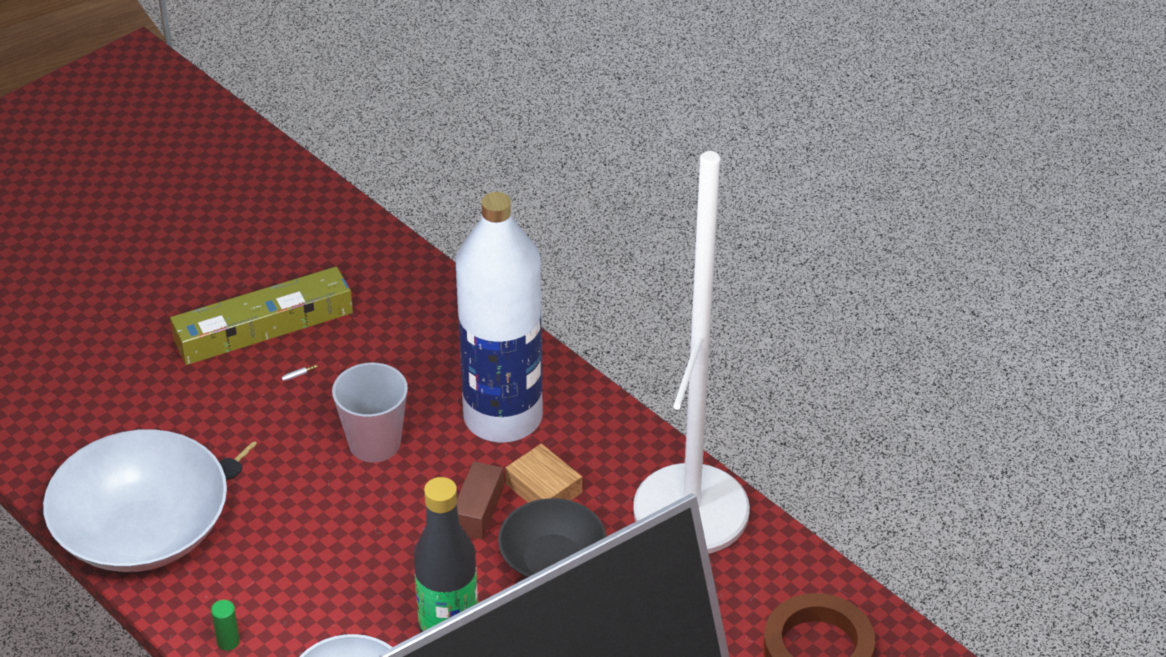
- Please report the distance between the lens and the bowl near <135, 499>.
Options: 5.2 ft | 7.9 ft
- 7.9 ft
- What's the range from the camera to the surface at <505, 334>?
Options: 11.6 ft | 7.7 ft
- 7.7 ft
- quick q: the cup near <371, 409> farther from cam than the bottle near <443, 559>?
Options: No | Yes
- Yes
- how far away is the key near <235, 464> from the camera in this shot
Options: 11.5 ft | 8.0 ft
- 8.0 ft
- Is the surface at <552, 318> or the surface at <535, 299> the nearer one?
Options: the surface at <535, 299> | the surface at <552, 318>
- the surface at <535, 299>
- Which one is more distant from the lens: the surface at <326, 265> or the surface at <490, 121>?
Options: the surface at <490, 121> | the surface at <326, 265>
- the surface at <490, 121>
